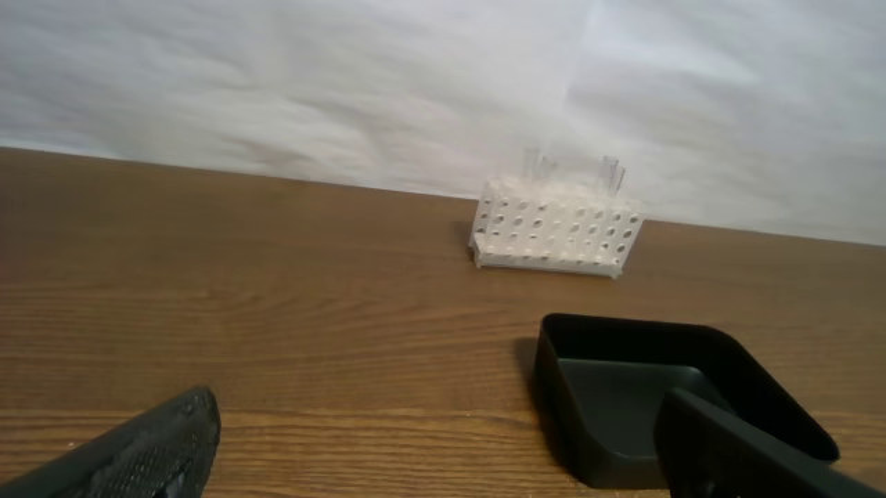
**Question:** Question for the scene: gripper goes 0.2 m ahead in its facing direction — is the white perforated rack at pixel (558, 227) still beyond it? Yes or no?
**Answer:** yes

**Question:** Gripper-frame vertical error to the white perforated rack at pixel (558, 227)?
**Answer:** The up/down offset of the white perforated rack at pixel (558, 227) from the tool axis, in the gripper frame, is 0.124 m down.

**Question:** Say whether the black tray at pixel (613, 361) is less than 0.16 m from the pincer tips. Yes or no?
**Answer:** no

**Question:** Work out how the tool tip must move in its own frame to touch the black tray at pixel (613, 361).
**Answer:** Measured from the fingertips in the gripper's own frame, the black tray at pixel (613, 361) lies 0.149 m right, 0.200 m down and 0.260 m forward.

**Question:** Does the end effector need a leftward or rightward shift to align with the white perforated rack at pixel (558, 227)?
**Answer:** It's right for the white perforated rack at pixel (558, 227).

